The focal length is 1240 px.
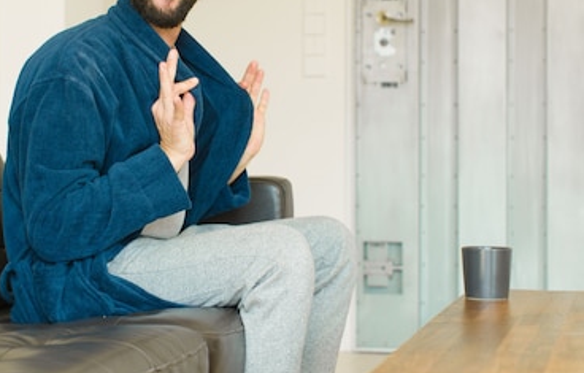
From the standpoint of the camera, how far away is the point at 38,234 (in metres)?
2.32

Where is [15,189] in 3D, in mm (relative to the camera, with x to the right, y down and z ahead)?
(-554, 7, 2451)

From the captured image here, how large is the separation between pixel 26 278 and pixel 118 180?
10.7 inches

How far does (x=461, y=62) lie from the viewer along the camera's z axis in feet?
16.4

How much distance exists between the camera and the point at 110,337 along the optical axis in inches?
80.0

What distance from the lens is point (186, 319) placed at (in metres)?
2.31

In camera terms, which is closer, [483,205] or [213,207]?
[213,207]

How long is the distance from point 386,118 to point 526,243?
75 cm

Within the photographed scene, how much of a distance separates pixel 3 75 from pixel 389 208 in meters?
1.78

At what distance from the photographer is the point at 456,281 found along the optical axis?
16.5 ft

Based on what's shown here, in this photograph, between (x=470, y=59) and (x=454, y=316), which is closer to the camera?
(x=454, y=316)

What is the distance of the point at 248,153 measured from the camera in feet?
9.80

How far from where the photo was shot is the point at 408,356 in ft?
5.73

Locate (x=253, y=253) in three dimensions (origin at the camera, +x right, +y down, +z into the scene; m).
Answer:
(-0.08, 0.13, 2.39)

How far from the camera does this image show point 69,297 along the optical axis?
2369mm

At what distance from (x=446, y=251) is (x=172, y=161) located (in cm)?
276

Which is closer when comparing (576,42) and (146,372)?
(146,372)

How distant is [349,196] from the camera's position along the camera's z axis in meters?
5.03

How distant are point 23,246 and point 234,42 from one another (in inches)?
110

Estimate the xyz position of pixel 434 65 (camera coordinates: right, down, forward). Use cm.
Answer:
(57, -49, 501)

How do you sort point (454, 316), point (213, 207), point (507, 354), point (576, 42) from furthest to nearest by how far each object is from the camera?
point (576, 42) > point (213, 207) > point (454, 316) > point (507, 354)

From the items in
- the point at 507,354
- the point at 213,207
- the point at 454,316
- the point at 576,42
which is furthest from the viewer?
the point at 576,42

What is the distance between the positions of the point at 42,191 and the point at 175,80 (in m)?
0.62
